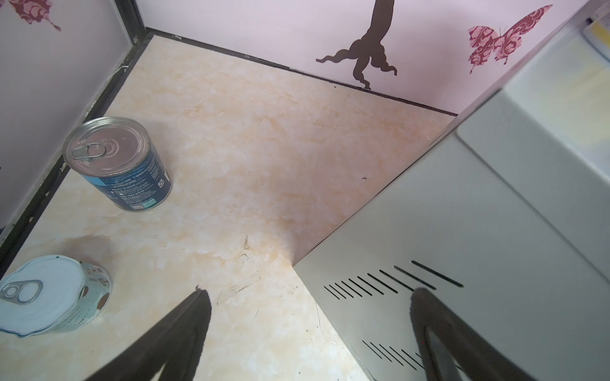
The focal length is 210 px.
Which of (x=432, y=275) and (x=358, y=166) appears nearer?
(x=432, y=275)

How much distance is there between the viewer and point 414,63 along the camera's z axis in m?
0.64

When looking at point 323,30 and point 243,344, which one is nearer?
point 243,344

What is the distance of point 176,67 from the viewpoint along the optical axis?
49.0 cm

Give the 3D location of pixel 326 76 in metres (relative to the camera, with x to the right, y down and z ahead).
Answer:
(0.054, -0.302, 0.658)

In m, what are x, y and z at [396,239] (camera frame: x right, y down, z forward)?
(0.058, 0.036, 0.142)

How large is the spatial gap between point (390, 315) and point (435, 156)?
156mm

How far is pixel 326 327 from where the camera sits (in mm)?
336

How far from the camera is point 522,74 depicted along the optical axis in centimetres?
7.5

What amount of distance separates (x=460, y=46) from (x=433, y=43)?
8.3 cm

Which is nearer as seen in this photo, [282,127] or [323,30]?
[282,127]

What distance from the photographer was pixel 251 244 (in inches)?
14.27

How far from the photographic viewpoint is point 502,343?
0.12 meters

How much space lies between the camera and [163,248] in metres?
0.33

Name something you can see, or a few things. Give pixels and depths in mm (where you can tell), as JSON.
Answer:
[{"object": "blue can", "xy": [125, 171], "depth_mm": 260}, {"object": "tabletop", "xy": [263, 148], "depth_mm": 456}, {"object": "pale short can", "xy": [49, 297]}]

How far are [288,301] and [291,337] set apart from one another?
1.81 inches

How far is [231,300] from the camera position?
0.32 meters

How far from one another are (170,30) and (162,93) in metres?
0.21
